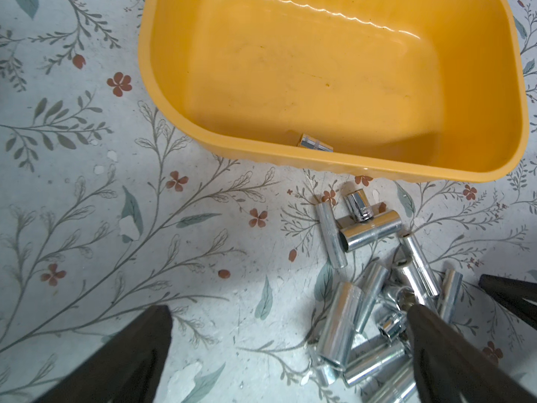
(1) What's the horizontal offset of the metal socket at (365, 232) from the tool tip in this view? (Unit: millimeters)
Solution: Right by 51 mm.
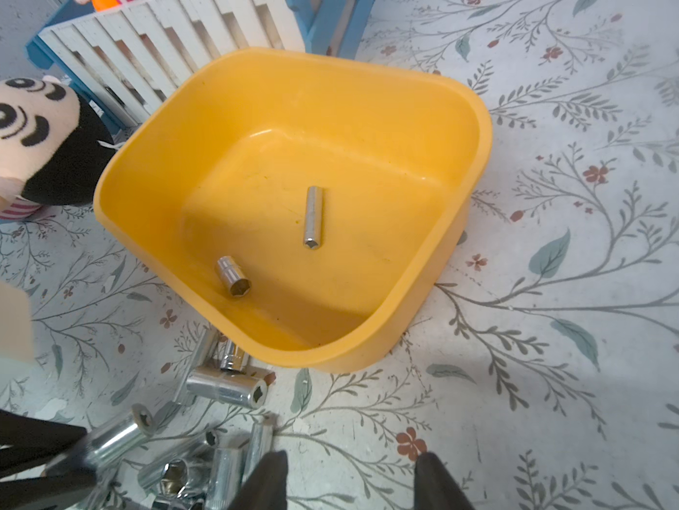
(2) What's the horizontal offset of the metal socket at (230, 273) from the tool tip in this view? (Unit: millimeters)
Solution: Left by 83 mm.
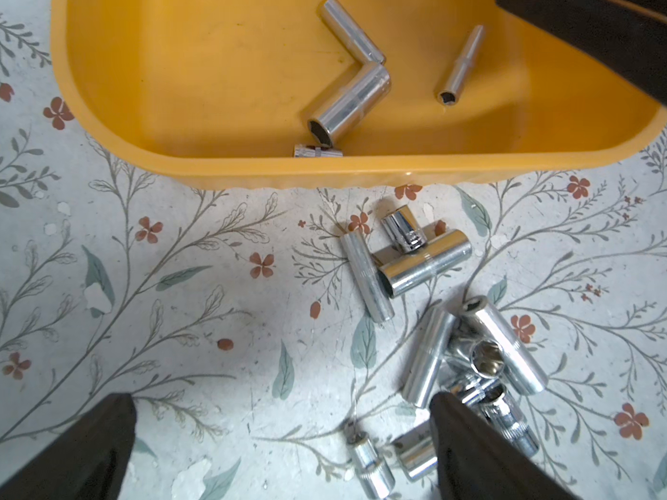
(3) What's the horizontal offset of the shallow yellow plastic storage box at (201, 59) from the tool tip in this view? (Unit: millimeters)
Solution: Left by 50 mm.
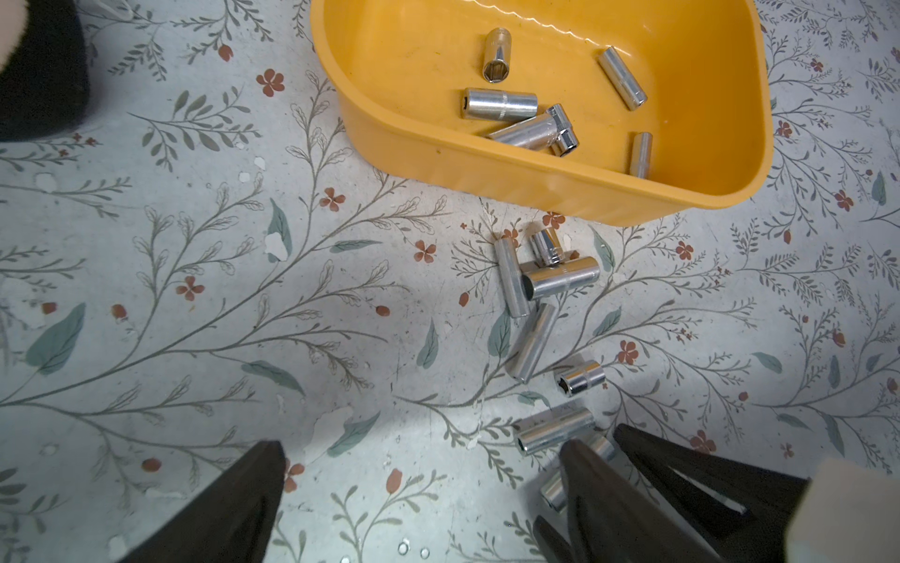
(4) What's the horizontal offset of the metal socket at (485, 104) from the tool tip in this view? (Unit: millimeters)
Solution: Right by 35 mm.
